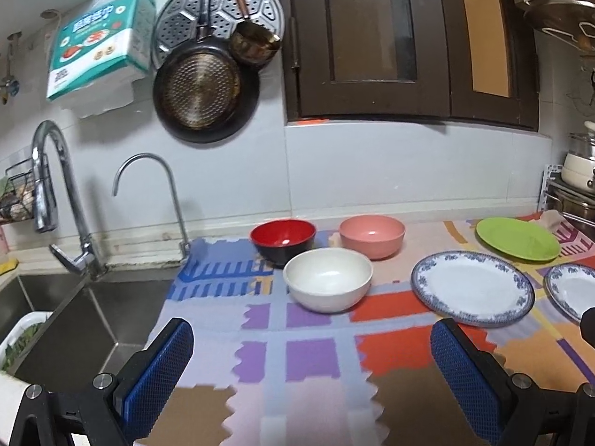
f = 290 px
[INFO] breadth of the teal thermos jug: teal thermos jug not found
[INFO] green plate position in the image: (517, 239)
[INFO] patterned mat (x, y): (306, 388)
